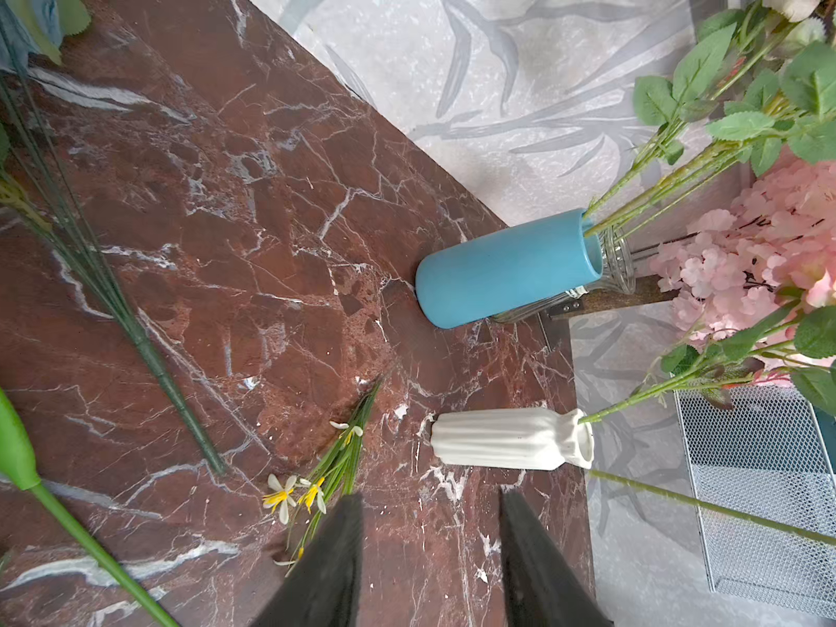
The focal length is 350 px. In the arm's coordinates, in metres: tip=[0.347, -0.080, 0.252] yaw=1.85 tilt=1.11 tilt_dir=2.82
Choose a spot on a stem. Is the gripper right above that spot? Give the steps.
Stem: pixel (38, 490)
Where the gripper would land: (172, 477)
Error right in the image ~ -0.063 m
Error up in the image ~ -0.004 m
Image right, in the arm's axes = (cos(yaw), sin(yaw)) = (cos(1.85), sin(1.85)) = (-0.276, 0.961)
Image up, in the arm's axes = (-sin(yaw), cos(yaw)) = (-0.961, -0.276)
Move = error right * image right + error up * image up = -0.063 * (-0.276, 0.961) + (-0.004) * (-0.961, -0.276) = (0.021, -0.059) m
New position = tip + move = (0.347, -0.080) + (0.021, -0.059) = (0.368, -0.139) m
Length of the move = sqrt(0.021**2 + (-0.059)**2) = 0.063 m
Lined up (within 0.02 m)? 0.063 >= 0.02, so no
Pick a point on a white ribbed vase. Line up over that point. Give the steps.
White ribbed vase: pixel (530, 438)
Where the gripper would land: (172, 477)
Error right in the image ~ 0.266 m
Error up in the image ~ 0.028 m
Image right, in the arm's axes = (cos(yaw), sin(yaw)) = (cos(1.85), sin(1.85)) = (-0.276, 0.961)
Image up, in the arm's axes = (-sin(yaw), cos(yaw)) = (-0.961, -0.276)
Move = error right * image right + error up * image up = 0.266 * (-0.276, 0.961) + 0.028 * (-0.961, -0.276) = (-0.100, 0.248) m
New position = tip + move = (0.347, -0.080) + (-0.100, 0.248) = (0.247, 0.168) m
Length of the move = sqrt((-0.100)**2 + 0.248**2) = 0.267 m
Lined up to begin with (within 0.02 m)? 0.267 >= 0.02, so no
